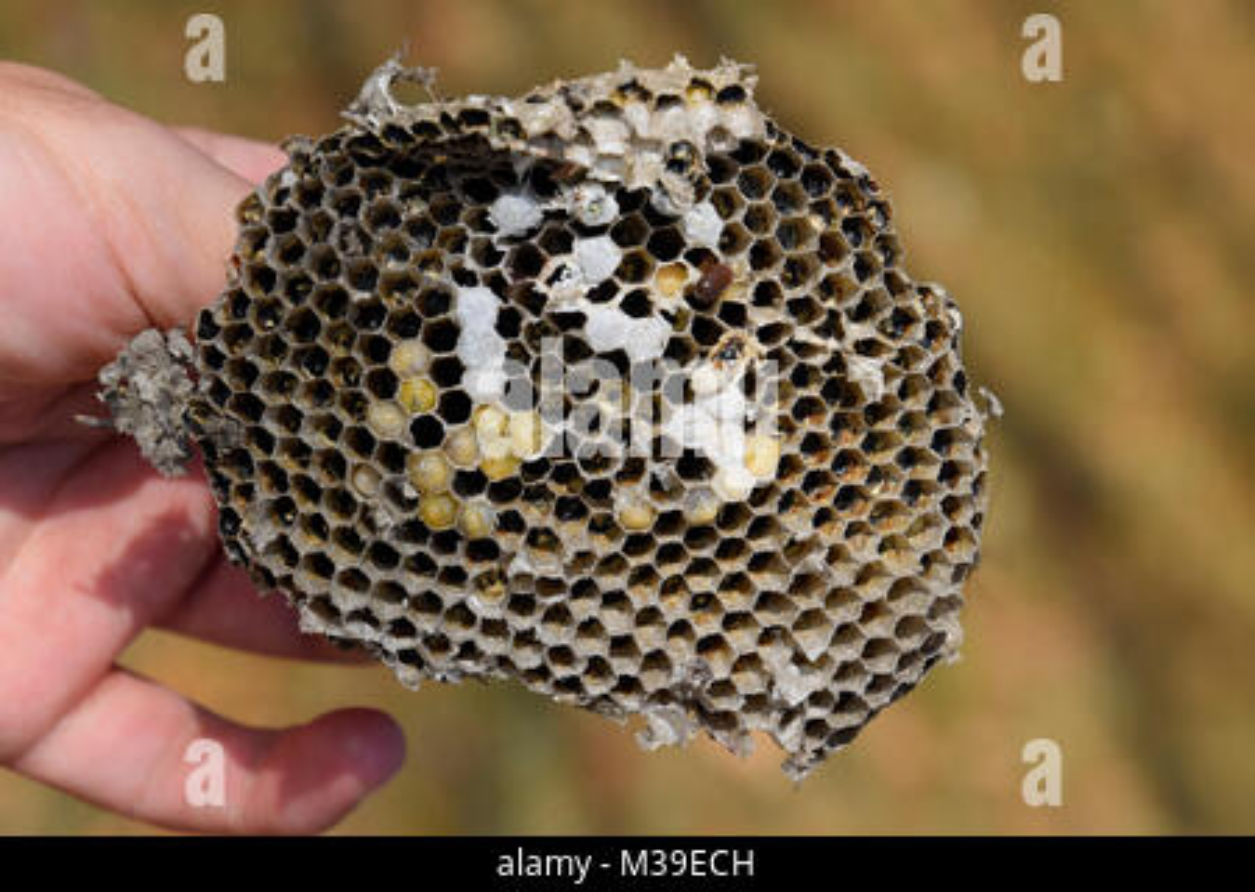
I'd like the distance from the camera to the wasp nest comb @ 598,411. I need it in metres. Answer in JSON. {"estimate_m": 0.286}
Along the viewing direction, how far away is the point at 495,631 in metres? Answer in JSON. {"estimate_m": 0.298}
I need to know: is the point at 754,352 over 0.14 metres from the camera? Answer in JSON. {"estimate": true}
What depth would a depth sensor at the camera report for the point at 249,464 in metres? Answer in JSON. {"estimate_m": 0.298}
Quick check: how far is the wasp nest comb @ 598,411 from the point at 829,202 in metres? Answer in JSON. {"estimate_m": 0.045}
